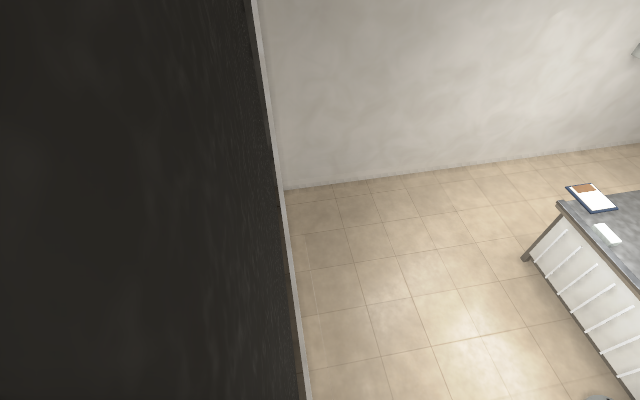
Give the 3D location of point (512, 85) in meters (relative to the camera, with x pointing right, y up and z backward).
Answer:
(2.048, 1.218, -3.293)

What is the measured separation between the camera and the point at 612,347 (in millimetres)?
2287

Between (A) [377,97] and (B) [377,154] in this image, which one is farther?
(B) [377,154]

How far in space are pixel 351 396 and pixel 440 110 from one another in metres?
2.88

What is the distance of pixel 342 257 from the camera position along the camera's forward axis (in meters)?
3.22

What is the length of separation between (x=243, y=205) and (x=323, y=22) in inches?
89.66

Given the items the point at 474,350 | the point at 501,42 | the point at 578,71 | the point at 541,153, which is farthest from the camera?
the point at 541,153

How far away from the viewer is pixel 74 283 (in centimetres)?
14.2

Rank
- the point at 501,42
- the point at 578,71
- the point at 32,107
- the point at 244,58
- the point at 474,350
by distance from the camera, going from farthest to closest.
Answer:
the point at 578,71
the point at 501,42
the point at 474,350
the point at 244,58
the point at 32,107

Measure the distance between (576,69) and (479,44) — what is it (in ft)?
4.29

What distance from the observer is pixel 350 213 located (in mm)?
3606

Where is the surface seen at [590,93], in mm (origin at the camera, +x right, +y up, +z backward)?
(3124, 1230, -3573)

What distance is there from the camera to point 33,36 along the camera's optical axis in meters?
0.14

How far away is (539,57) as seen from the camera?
3098 mm

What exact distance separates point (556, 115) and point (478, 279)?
2326mm

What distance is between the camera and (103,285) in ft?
0.54

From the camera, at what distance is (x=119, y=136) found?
20.2cm

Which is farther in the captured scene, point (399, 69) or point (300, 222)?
point (300, 222)

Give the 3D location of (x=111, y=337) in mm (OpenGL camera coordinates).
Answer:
(-110, -73, -164)

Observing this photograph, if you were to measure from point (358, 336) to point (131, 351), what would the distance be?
2.78 m

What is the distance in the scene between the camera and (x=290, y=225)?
349.7 centimetres

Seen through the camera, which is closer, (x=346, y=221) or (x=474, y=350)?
(x=474, y=350)

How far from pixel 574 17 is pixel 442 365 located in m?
3.34
